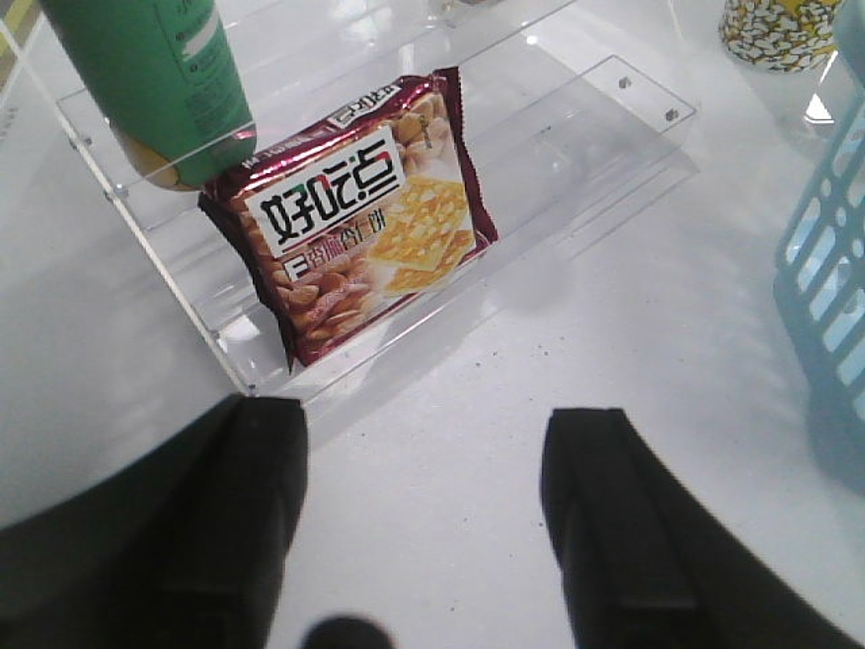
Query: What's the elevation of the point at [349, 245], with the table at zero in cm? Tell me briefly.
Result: It's 7.8 cm up.
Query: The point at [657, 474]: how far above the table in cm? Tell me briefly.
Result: It's 25.7 cm up.
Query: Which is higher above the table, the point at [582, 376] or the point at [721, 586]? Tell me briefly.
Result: It's the point at [721, 586].
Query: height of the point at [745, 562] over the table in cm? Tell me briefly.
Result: Its height is 26.9 cm.
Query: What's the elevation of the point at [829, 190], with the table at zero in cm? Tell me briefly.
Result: It's 9.1 cm up.
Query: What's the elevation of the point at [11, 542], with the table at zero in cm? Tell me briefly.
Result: Its height is 27.7 cm.
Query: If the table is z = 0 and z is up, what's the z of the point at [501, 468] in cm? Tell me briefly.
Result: Its height is 0.0 cm.
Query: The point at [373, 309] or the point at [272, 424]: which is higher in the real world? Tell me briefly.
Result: The point at [272, 424] is higher.
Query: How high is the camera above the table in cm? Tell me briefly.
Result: The camera is at 35.1 cm.
